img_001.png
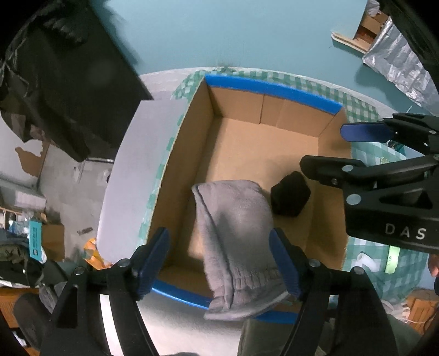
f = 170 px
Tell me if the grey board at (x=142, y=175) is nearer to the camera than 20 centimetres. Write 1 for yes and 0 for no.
0
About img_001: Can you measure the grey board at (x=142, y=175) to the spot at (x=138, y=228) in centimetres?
It's about 10.6 centimetres.
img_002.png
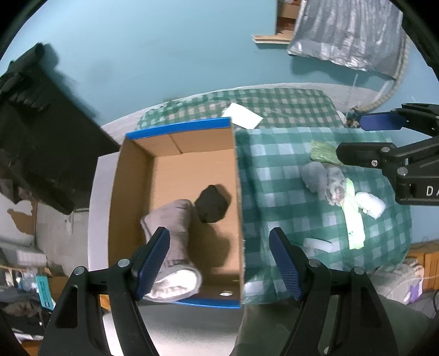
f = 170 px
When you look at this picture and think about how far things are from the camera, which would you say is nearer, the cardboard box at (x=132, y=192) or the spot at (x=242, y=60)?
It's the cardboard box at (x=132, y=192).
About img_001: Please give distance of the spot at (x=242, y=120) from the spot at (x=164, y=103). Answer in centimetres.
About 18.8 centimetres apart.
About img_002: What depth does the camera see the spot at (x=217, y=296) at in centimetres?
It's about 22.0 centimetres away.
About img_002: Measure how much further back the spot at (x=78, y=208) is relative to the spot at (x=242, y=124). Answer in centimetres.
Around 40.0 centimetres deeper.
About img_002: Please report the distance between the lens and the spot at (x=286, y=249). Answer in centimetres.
About 8.4 centimetres.
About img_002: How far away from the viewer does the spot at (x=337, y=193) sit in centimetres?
Close to 27.5 centimetres.
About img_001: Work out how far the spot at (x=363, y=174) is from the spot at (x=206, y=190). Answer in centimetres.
Roughly 19.4 centimetres.
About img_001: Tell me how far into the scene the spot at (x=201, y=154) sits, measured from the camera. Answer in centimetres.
About 30.0 centimetres from the camera.
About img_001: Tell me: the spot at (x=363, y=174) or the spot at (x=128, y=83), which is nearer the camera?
The spot at (x=363, y=174) is closer to the camera.
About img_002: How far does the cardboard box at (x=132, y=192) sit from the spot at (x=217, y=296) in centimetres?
Somewhere around 26.2 centimetres.
